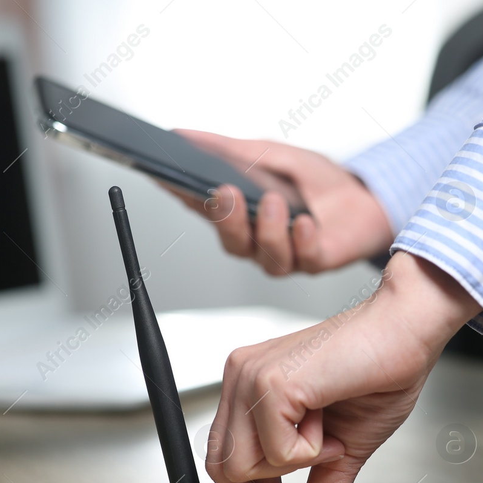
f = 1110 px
How much further from the camera does the surface at x=384, y=190 appear to be than the smartphone near x=155, y=148?
Options: 253 mm | 426 mm | 89 mm | 150 mm
Answer:
150 mm
the depth at the black router antenna near x=165, y=401?
Options: 801 mm | 282 mm | 475 mm
Answer:
475 mm
Distance between the black router antenna near x=165, y=401 and the smartphone near x=155, y=148 please
Options: 101 mm | 587 mm | 326 mm | 181 mm
Answer:
181 mm
The surface at x=382, y=368 from the surface at x=334, y=339, distance, in mm?
Answer:
23 mm
Please tell me the depth of the surface at x=382, y=368 as seen from the camera.
Options: 168 mm | 273 mm | 443 mm
Answer:
443 mm
